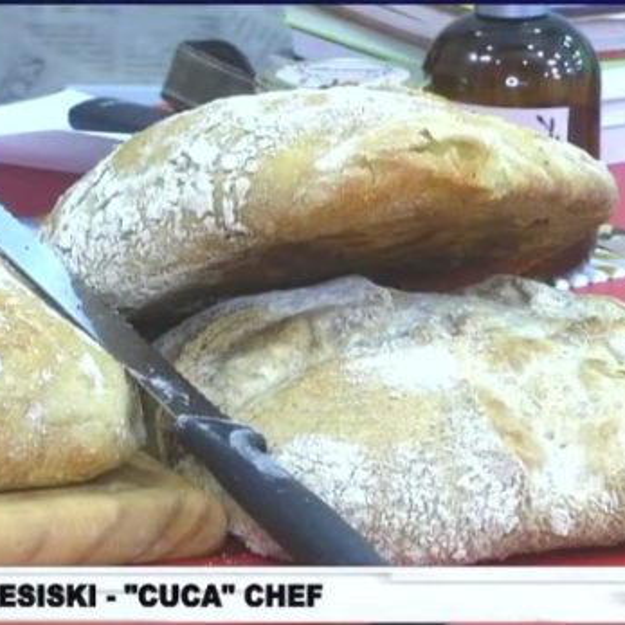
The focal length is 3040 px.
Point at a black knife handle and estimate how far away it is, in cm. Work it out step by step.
Position in the image: (272, 494)
Edge pixels: (179, 416), (386, 564)
Apparent size = sqrt((386 - 179)**2 + (564 - 416)**2) = 254 px
Real size ~ 9.7 cm
Distance from the camera = focal length * real size / apparent size = 3040 * 9.7 / 254 = 116.1 cm
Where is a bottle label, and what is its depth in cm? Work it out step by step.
Position in the image: (532, 117)
Edge pixels: (460, 105), (570, 125)
Apparent size = sqrt((570 - 460)**2 + (125 - 105)**2) = 112 px
Real size ~ 5.7 cm
Distance from the camera = focal length * real size / apparent size = 3040 * 5.7 / 112 = 154.7 cm
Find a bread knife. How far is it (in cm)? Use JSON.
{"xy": [166, 388], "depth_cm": 121.8}
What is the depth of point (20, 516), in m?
1.177
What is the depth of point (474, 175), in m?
1.197
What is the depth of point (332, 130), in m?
1.205
